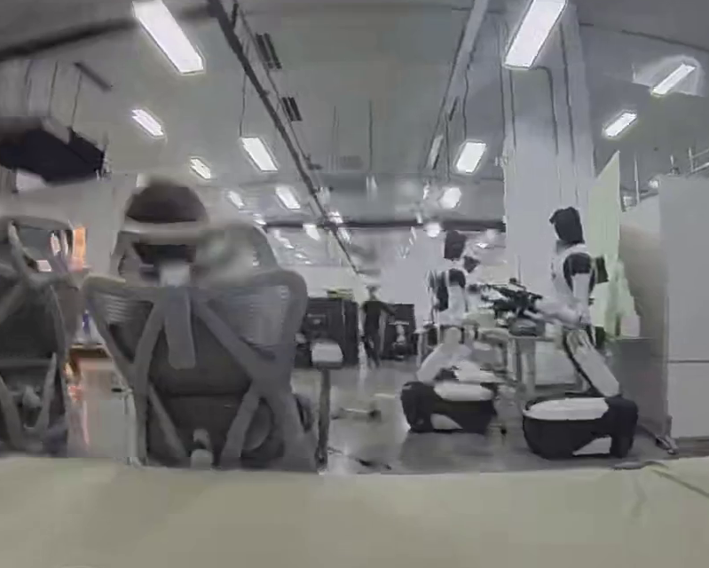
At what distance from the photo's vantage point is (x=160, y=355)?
1084 mm

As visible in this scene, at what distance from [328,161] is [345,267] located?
192.2cm

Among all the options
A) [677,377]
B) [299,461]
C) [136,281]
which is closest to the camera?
[136,281]

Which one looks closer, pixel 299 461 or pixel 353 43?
pixel 299 461

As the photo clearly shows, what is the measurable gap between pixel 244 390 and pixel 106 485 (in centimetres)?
38.7

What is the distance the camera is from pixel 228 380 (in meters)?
1.126

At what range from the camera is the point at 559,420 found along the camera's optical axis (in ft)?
8.783

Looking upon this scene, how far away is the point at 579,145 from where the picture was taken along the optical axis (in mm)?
5729

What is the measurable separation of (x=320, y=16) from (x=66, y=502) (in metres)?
6.715

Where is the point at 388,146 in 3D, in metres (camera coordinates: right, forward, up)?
(0.521, 8.035, 2.231)

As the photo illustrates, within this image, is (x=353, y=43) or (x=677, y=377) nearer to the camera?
(x=677, y=377)

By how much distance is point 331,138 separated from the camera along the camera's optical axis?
8112 mm

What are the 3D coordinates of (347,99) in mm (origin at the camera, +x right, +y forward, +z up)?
(-139, 7536, 2848)

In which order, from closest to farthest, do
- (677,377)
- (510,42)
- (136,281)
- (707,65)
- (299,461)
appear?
(136,281)
(299,461)
(677,377)
(510,42)
(707,65)

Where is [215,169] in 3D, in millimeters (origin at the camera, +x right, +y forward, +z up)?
(-2260, 7957, 1873)

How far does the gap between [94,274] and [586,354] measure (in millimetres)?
2735

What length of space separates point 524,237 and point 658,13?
363.0cm

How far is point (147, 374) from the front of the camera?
1.113 meters

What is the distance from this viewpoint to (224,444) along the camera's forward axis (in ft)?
3.698

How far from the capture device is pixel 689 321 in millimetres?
2704

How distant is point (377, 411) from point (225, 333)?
3480 mm

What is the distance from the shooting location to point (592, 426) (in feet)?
8.540

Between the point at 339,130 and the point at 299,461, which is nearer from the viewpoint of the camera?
the point at 299,461
